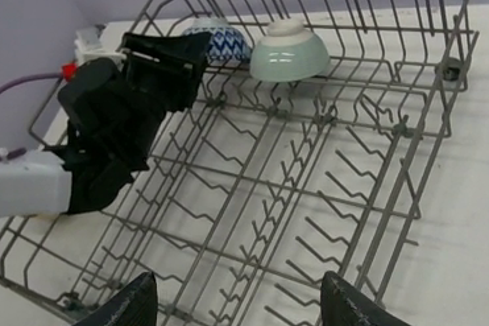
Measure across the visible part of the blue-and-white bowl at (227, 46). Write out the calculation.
True size ~ 9.1 cm
Edge pixels: (196, 18), (241, 61)
Size in the image = sqrt((241 - 196)**2 + (61 - 18)**2) = 62 px
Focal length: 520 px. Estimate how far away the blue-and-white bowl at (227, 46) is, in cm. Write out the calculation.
Distance = focal length * true size / size in the image = 520 * 9.1 / 62 = 76.3 cm
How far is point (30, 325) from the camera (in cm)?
74.5
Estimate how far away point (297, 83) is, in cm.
73.5
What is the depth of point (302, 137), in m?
0.700
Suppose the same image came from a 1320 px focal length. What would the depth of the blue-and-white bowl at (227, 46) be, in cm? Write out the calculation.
Distance = focal length * true size / size in the image = 1320 * 9.1 / 62 = 193.7 cm
